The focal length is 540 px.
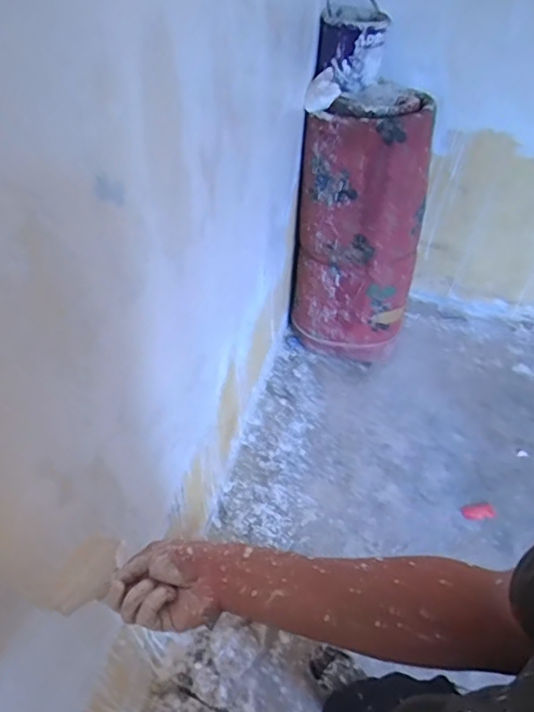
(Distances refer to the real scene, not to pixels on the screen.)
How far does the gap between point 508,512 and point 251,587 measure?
4.152ft

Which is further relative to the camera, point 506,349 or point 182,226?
point 506,349

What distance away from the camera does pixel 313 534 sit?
4.942ft

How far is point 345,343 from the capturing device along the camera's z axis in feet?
6.303

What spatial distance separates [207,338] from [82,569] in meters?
0.620

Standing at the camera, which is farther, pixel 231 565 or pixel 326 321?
pixel 326 321

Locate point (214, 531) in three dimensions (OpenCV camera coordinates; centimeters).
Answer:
(-14.4, 48.4, 149.1)

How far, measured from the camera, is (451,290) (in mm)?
2100

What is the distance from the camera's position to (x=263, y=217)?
1.363m

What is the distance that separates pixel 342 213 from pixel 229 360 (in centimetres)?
59.7

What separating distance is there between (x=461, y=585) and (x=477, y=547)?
1127 millimetres

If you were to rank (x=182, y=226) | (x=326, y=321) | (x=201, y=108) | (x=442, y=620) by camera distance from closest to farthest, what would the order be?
(x=442, y=620) → (x=182, y=226) → (x=201, y=108) → (x=326, y=321)

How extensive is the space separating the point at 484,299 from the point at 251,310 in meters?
1.121

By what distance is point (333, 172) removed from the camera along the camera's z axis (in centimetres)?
153.4

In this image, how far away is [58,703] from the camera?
0.809 meters

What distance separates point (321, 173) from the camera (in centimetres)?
156.2

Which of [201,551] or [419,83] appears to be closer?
[201,551]

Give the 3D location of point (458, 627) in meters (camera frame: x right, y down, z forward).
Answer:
(0.152, 0.214, 0.428)

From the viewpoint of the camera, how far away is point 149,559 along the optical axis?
506mm

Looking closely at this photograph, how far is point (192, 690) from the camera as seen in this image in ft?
4.122

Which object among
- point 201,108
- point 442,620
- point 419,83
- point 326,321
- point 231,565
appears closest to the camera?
point 442,620

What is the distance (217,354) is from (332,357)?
2.711 feet

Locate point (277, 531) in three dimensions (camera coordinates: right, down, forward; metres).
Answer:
(0.029, 0.496, 1.527)
